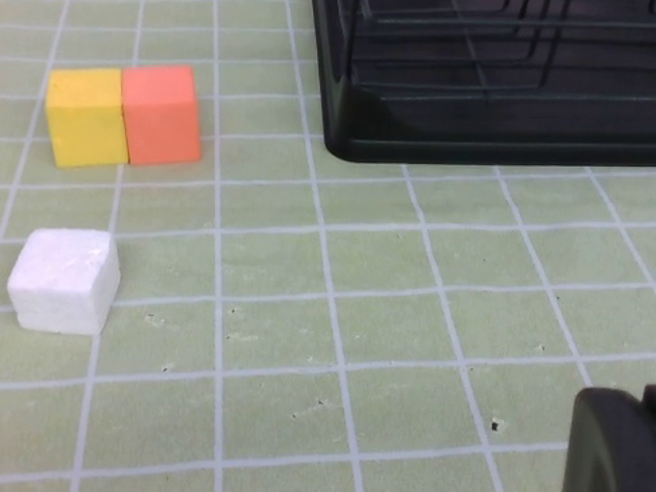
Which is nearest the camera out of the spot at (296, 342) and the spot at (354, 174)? The spot at (296, 342), it seems.
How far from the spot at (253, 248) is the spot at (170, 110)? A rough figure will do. roughly 86 millimeters
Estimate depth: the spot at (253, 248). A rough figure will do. Around 379 millimeters.
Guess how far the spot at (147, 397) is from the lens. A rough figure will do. Depth: 313 millimeters.
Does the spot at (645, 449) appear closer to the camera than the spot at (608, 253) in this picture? yep
